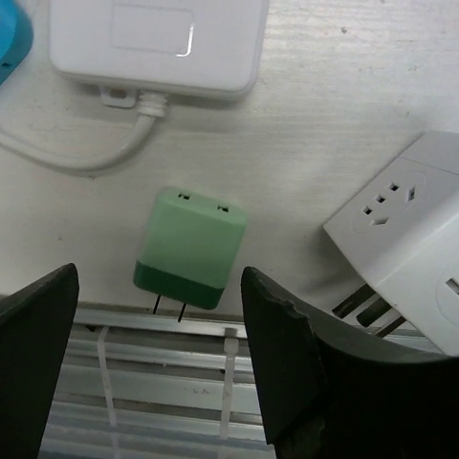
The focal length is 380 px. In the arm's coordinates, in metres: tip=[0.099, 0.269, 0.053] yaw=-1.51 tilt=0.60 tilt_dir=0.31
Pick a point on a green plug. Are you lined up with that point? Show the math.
Green plug: pixel (189, 247)
Spot straight below the gripper: (166, 263)
Offset right in the image ~ 0.010 m
Offset up in the image ~ 0.008 m
Image right, in the arm's axes = (cos(yaw), sin(yaw)) = (cos(-1.51), sin(-1.51)) = (0.061, -0.998)
Image up, in the arm's axes = (-sin(yaw), cos(yaw)) = (0.998, 0.061)
Move = offset right * image right + offset up * image up = 0.010 * (0.061, -0.998) + 0.008 * (0.998, 0.061) = (0.009, -0.009) m
Target = tip + move = (0.099, 0.269) + (0.009, -0.009) = (0.108, 0.260) m
Length of the move = sqrt(0.009**2 + (-0.009)**2) = 0.013 m
Lined up (within 0.02 m)? 0.013 < 0.02, so yes
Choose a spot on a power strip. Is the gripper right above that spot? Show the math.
Power strip: pixel (157, 39)
Spot straight below the gripper: (166, 263)
Offset right in the image ~ -0.003 m
Offset up in the image ~ 0.087 m
Image right, in the arm's axes = (cos(yaw), sin(yaw)) = (cos(-1.51), sin(-1.51)) = (0.061, -0.998)
Image up, in the arm's axes = (-sin(yaw), cos(yaw)) = (0.998, 0.061)
Move = offset right * image right + offset up * image up = -0.003 * (0.061, -0.998) + 0.087 * (0.998, 0.061) = (0.087, 0.008) m
Target = tip + move = (0.099, 0.269) + (0.087, 0.008) = (0.186, 0.277) m
Length of the move = sqrt(0.087**2 + 0.008**2) = 0.087 m
Lined up (within 0.02 m)? 0.087 >= 0.02, so no
